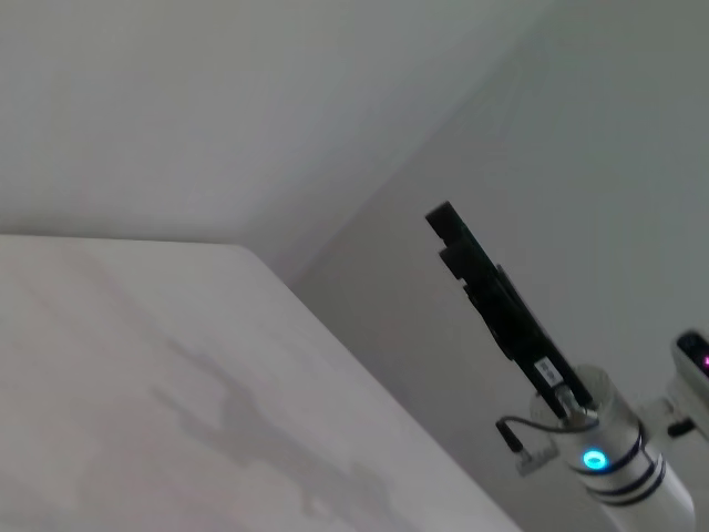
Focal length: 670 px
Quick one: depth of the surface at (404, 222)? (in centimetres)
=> 94.3 centimetres, roughly.
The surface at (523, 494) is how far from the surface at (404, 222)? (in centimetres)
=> Just about 39.9 centimetres.
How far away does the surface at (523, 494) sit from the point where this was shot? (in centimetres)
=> Its depth is about 90.6 centimetres.
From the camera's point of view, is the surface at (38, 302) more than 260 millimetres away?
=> yes
